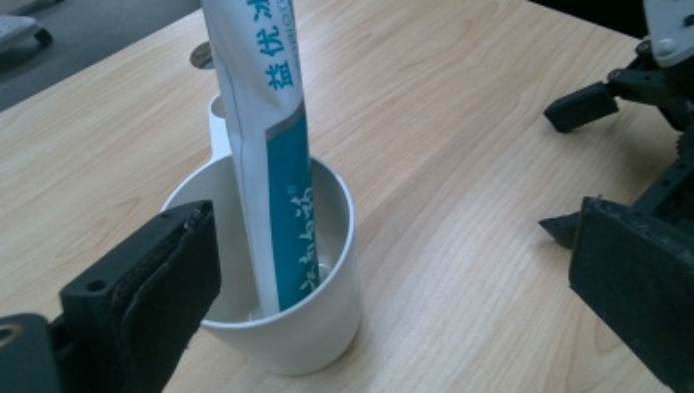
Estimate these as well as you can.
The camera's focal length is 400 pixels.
<question>What's the z-distance of the spot at pixel (377, 55) from the camera?
A) 184 millimeters
B) 97 millimeters
C) 351 millimeters</question>
<answer>C</answer>
<question>Which is the more distant of the white cup near (326, 321) and the spot at pixel (398, 312)?
A) the white cup near (326, 321)
B) the spot at pixel (398, 312)</question>
<answer>B</answer>
<question>What's the camera depth reading for the spot at pixel (500, 355)?
A) 129 millimeters
B) 308 millimeters
C) 84 millimeters
D) 200 millimeters</question>
<answer>D</answer>
